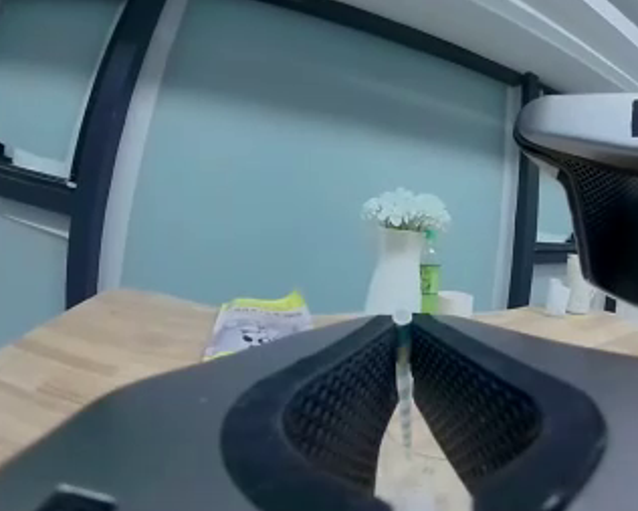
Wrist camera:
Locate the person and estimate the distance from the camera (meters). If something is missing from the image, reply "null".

null

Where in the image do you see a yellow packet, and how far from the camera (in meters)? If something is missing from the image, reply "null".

<259, 326>, 0.566 m

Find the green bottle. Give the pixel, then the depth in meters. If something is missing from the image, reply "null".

<433, 279>, 0.535 m

